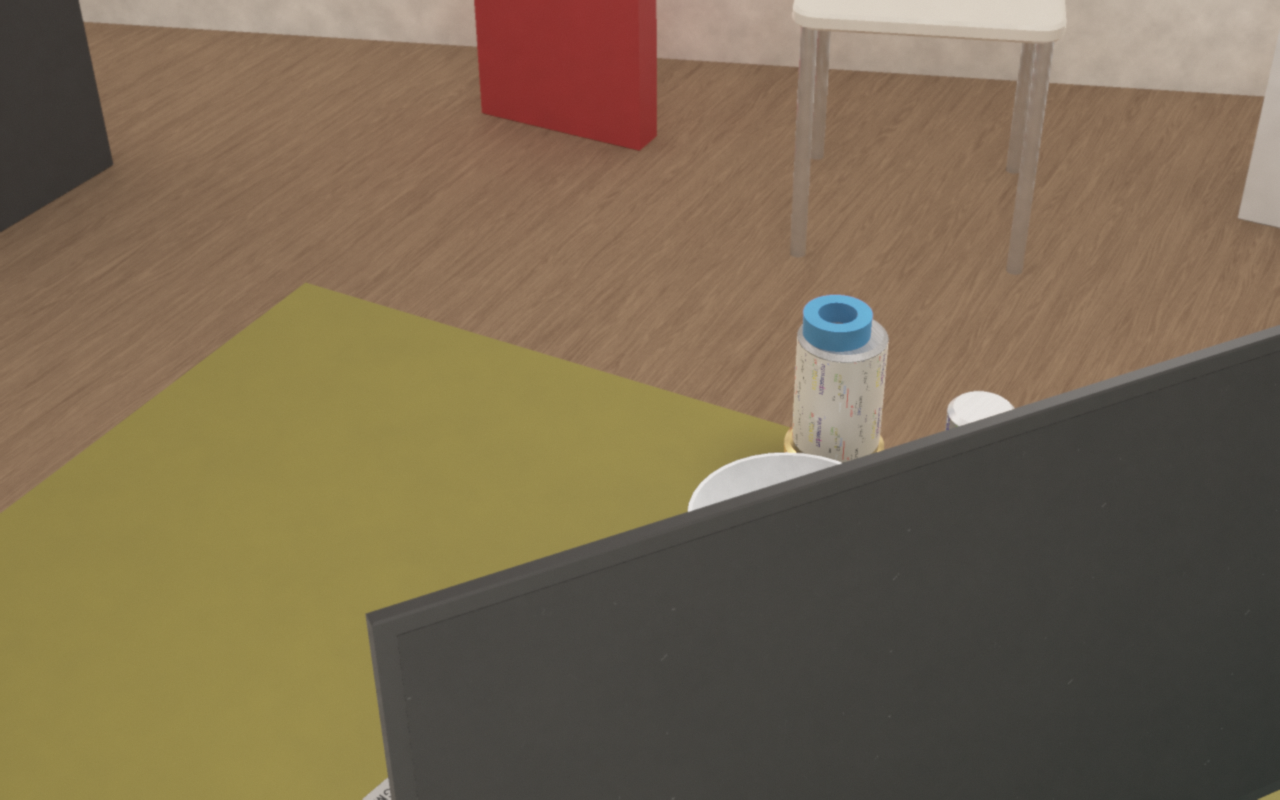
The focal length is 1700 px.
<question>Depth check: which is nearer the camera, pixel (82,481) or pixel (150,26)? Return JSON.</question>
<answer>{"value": "pixel (82,481)"}</answer>
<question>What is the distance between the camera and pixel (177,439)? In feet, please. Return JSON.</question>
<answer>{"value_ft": 5.0}</answer>
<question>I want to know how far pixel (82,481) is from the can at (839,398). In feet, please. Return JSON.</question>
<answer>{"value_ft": 2.1}</answer>
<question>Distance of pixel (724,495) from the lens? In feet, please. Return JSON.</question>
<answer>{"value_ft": 4.5}</answer>
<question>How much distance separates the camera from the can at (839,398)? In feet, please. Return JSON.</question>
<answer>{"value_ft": 4.5}</answer>
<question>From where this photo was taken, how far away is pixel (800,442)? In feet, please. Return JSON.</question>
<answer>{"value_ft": 4.7}</answer>
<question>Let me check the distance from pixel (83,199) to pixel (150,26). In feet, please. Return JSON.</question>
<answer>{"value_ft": 2.7}</answer>
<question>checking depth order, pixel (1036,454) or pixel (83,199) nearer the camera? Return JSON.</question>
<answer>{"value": "pixel (1036,454)"}</answer>
